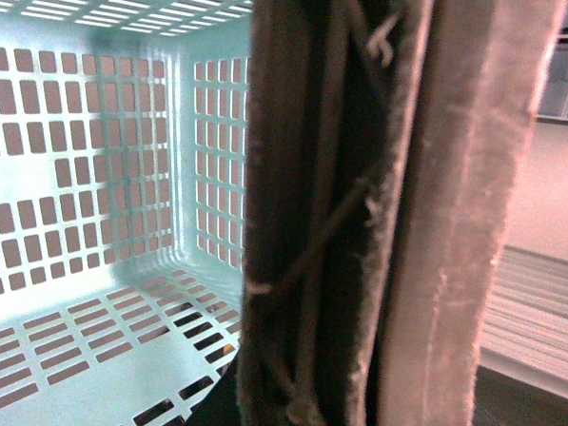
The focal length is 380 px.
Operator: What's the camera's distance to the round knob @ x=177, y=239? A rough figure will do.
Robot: This photo doesn't show any round knob.
